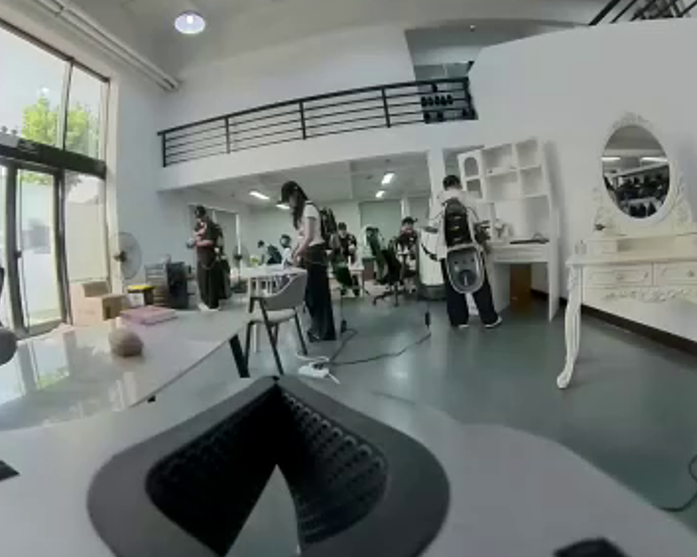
[request] Where along the depth axis is the spot at [117, 369], counting from the camera? [centimetres] A rough figure will do.
[reply] Around 59 cm.
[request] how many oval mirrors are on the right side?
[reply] There is one oval mirror.
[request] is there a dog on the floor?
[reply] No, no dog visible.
[request] From where the camera sits, does the spot at [292, 162] lie nearer than the spot at [126, 343]? Return a boolean.
[reply] False
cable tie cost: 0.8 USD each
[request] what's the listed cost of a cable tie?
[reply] 0.8 USD each
[request] What depth does the camera see the spot at [483, 341] at? [centimetres] A rough figure will do.
[reply] Around 264 cm.
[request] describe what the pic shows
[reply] A wide-angle view from a dark gripper over a pale table shows a bright, high-ceilinged room with people standing and sitting among desks, a white vanity on the right and a railed balcony above.
